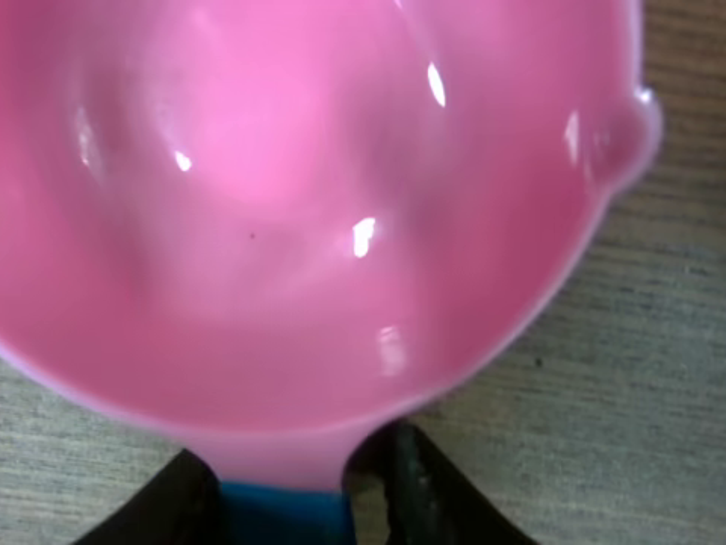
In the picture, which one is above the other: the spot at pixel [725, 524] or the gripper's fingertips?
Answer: The gripper's fingertips.
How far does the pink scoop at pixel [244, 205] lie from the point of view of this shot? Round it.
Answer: 8 cm.
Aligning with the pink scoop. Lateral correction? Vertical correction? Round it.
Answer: 1 cm left, then 5 cm up.
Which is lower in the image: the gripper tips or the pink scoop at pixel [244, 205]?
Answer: The gripper tips.
